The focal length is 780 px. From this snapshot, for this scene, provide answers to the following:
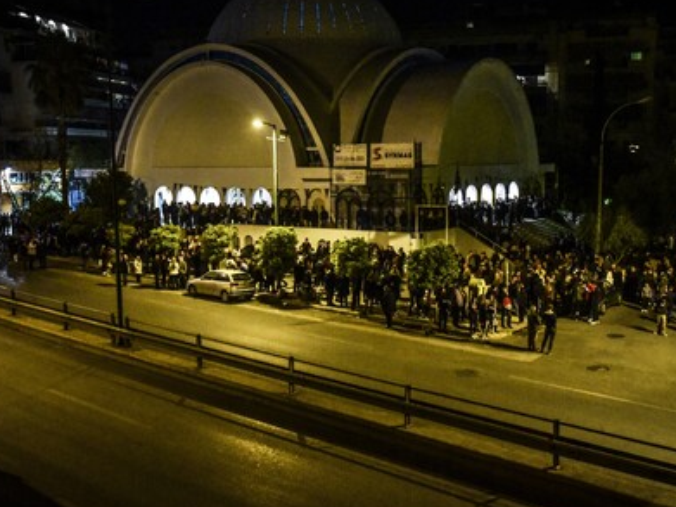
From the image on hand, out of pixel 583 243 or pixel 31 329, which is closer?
pixel 31 329

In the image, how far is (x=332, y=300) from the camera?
2680 centimetres

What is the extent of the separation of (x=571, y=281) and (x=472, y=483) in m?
14.8

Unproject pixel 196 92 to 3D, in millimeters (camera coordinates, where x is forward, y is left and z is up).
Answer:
(48649, 8721, 9899)

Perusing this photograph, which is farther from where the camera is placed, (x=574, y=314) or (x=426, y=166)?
(x=426, y=166)

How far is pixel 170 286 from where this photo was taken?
100 feet

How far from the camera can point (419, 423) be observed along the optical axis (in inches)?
532

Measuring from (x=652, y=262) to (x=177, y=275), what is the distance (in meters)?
17.3

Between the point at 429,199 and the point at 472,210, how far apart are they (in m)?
2.92

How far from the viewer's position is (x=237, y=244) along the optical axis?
32.2 meters

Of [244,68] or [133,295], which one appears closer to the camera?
[133,295]

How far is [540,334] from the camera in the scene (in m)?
22.2

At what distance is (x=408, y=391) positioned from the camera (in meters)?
13.1

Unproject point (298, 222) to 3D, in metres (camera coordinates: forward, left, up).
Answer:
(36.46, 1.84, 1.44)

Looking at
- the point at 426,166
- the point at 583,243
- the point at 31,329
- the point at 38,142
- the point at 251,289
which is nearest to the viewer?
the point at 31,329

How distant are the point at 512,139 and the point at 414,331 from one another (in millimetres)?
32697

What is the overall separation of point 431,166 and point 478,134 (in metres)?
10.2

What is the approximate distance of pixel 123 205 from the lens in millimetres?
41387

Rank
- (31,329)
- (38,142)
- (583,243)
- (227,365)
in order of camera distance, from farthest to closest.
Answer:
(38,142)
(583,243)
(31,329)
(227,365)

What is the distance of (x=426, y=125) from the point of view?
41.3m

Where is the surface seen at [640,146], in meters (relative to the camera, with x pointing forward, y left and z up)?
(57.21, -22.24, 7.88)

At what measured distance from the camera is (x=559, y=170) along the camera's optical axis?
60.3 metres

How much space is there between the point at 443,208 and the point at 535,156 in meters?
26.7
